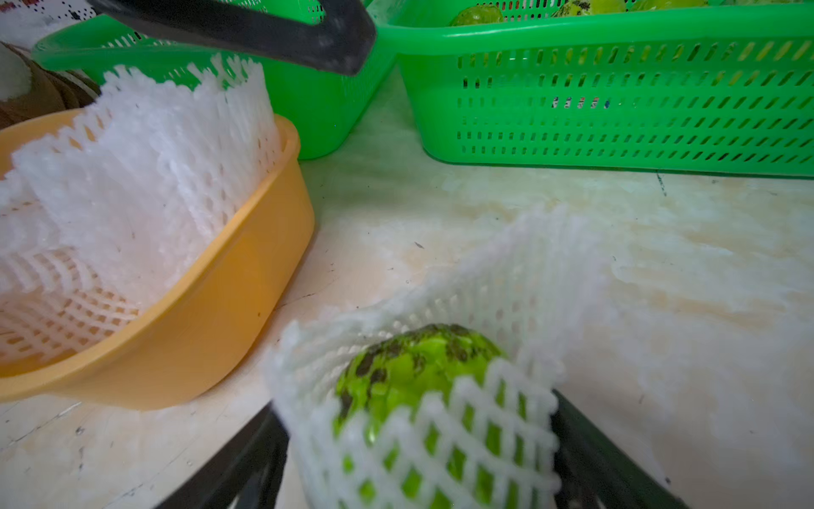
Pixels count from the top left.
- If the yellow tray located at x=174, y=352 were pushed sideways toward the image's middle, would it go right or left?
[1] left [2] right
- 2
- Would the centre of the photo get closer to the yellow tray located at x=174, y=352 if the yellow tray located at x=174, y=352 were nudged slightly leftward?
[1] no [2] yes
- 1
